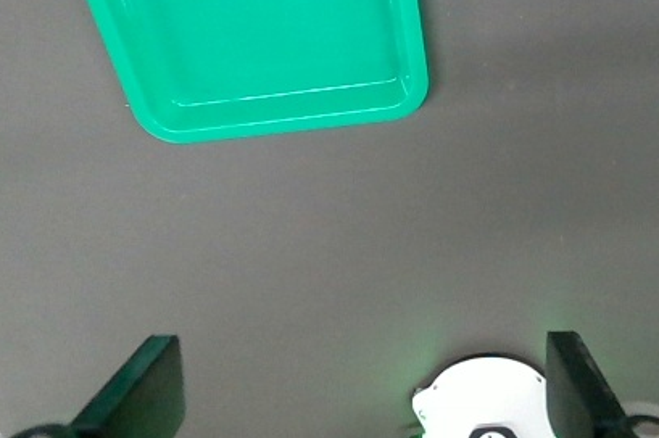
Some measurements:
What horizontal-and-vertical displacement aligns the gripper with the green tray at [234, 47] in cm?
14 centimeters left, 11 centimeters up

If the end effector travels 20 centimeters straight along where it's pointed, does it stop short of the green tray?
yes

